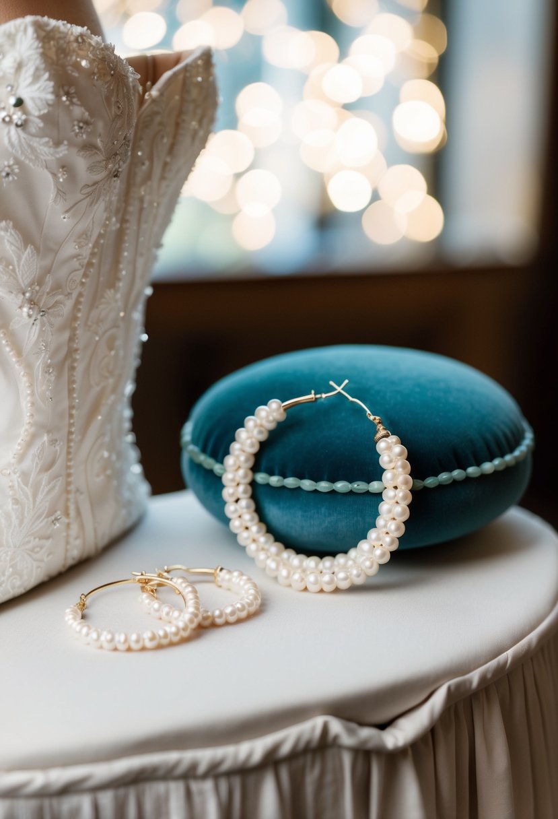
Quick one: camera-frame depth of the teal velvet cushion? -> 42.3 cm
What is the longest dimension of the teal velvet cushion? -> 13.0 cm
